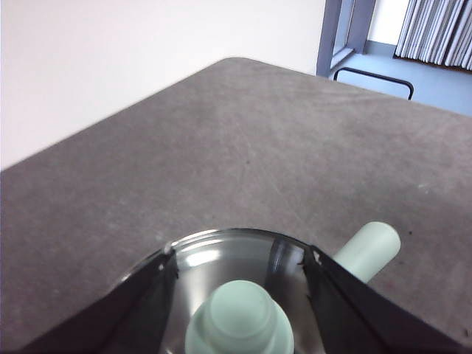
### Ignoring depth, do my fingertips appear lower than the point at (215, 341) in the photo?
no

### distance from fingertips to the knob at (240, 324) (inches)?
1.5 in

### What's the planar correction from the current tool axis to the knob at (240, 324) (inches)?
left: 0.1 in, down: 1.4 in

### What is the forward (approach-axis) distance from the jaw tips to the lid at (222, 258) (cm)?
9.1 cm

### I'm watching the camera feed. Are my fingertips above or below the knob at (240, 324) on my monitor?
above

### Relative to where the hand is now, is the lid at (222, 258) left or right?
left

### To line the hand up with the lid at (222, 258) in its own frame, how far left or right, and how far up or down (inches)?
left: 0.6 in, down: 2.4 in

